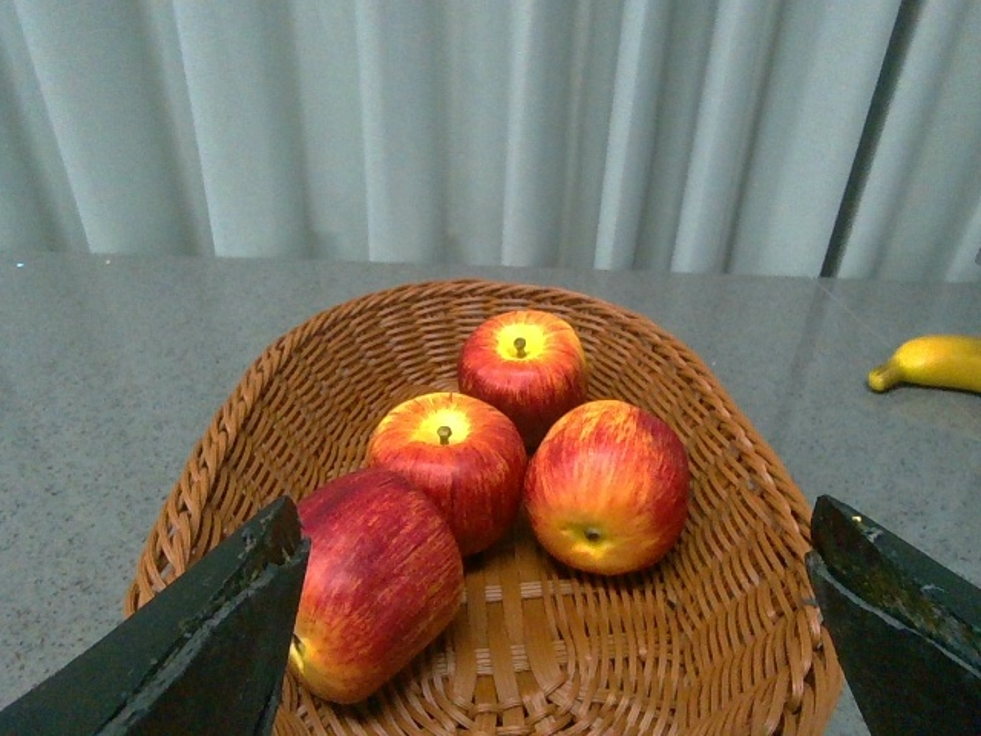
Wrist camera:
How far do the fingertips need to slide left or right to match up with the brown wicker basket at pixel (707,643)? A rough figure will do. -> 7 cm to the right
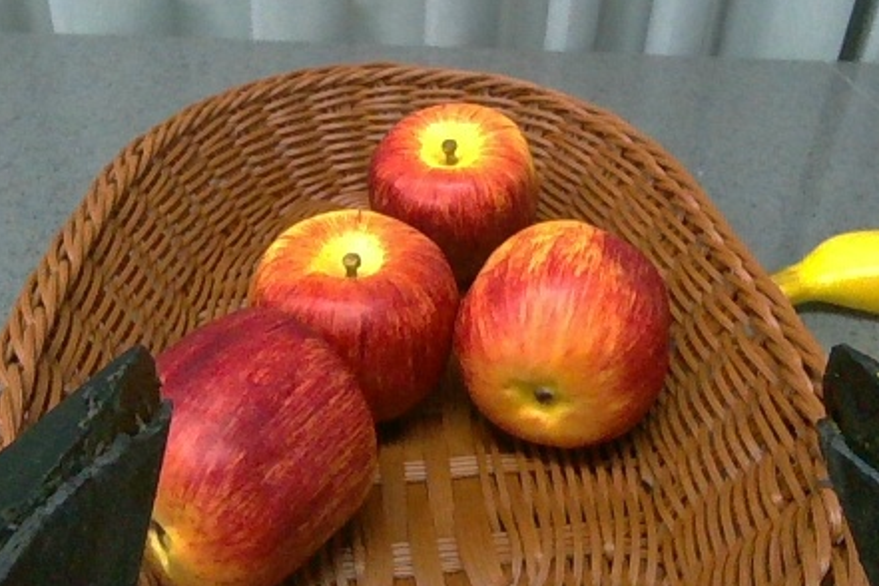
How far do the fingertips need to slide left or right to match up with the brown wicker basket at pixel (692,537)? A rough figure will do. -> 7 cm to the right
